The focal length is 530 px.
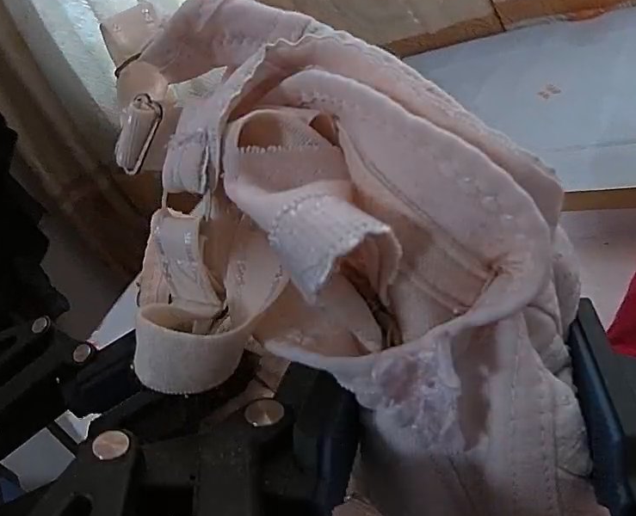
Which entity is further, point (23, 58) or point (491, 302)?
point (23, 58)

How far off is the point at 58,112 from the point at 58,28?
1.280 ft

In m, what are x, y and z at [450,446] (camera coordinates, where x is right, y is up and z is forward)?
(0.020, -0.031, 0.080)

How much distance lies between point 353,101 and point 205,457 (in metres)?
0.062

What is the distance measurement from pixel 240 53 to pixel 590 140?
0.281m

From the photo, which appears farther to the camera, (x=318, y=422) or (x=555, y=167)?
(x=555, y=167)

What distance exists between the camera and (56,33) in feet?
3.316

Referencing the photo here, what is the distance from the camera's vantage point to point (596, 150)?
296 millimetres

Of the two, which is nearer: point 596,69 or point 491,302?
point 491,302

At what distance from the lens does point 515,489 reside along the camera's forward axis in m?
0.075

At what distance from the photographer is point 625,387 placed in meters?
0.072

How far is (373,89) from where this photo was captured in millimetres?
86

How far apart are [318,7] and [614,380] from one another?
2.031ft

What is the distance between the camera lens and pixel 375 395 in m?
0.084

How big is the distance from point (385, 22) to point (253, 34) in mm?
521

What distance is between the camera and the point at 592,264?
0.726 feet

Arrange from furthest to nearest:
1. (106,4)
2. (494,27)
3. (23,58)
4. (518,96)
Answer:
(23,58)
(106,4)
(494,27)
(518,96)

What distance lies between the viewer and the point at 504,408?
76mm

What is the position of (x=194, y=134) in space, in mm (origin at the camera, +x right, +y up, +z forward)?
(-25, 23, 99)

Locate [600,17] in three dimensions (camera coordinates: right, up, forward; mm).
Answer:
(261, 227, 411)

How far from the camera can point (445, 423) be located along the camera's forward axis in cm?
7.9

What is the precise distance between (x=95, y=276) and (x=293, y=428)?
67.10 inches

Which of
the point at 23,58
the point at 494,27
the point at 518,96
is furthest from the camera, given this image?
the point at 23,58
